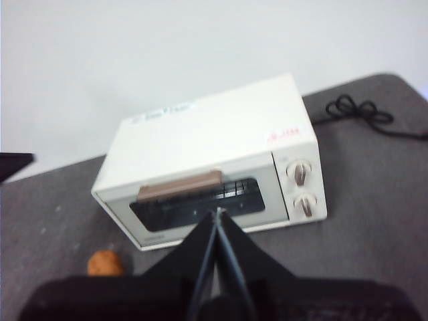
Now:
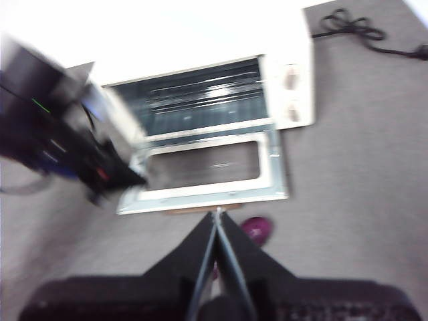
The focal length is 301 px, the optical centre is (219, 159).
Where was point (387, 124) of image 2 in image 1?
[411, 214]
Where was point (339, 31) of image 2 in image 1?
[345, 116]
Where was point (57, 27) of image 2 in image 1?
[75, 125]
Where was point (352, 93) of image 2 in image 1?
[367, 180]
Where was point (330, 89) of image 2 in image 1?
[343, 176]
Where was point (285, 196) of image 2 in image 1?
hidden
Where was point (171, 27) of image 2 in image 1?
[178, 129]
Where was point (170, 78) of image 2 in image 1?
hidden
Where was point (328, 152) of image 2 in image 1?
[349, 249]
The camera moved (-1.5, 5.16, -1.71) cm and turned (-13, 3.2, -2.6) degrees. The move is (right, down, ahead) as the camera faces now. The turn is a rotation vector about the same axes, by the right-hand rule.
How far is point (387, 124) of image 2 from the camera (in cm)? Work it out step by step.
In image 1: (411, 214)
Lens distortion: small
Without the rotation = (411, 214) rotated by (13, -3.2, 2.6) degrees = (384, 152)
Shift in y = 152 − 124 = 28 px
Pixels from centre = 152 − 159 = -7 px
Depth = (focal length × move down − pixels from centre × move ahead) ÷ shift = (301 × 5.16 − (-7) × (-1.71)) ÷ 28 = (1553.16 − 11.97) ÷ 28 = 1541.19 ÷ 28 = 55.0 cm
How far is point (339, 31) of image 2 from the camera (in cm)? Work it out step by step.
In image 1: (345, 116)
Lens distortion: small
Without the rotation = (345, 116) rotated by (13, -3.2, 2.6) degrees = (336, 50)
Shift in y = 50 − 31 = 19 px
Pixels from centre = 50 − 159 = -109 px
Depth = (focal length × move down − pixels from centre × move ahead) ÷ shift = (301 × 5.16 − (-109) × (-1.71)) ÷ 19 = (1553.16 − 186.39) ÷ 19 = 1366.77 ÷ 19 = 71.9 cm
